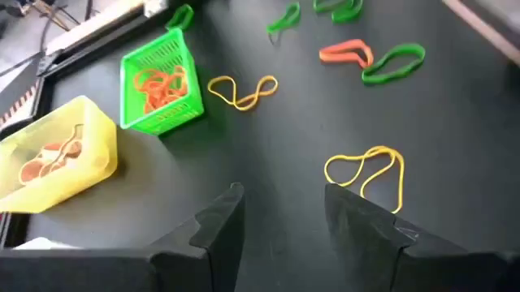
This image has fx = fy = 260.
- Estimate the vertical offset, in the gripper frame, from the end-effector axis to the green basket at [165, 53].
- You'd move 2 inches up.
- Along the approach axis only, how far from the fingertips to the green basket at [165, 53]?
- 15 inches ahead.
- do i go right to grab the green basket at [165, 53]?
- no
